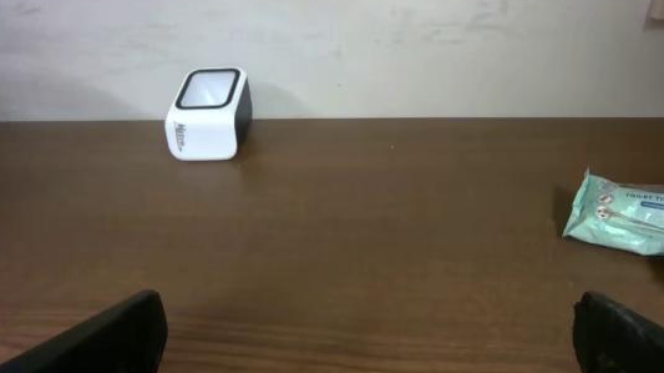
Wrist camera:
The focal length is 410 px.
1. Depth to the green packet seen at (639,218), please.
Close to 33.7 cm.
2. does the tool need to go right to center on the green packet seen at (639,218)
yes
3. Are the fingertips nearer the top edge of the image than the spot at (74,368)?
Yes.
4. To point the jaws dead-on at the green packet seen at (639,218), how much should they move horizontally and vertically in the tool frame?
Move the gripper 23.1 cm right and 11.0 cm down.
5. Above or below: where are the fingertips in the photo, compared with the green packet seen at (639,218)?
The fingertips appear below the green packet seen at (639,218) in the photo.
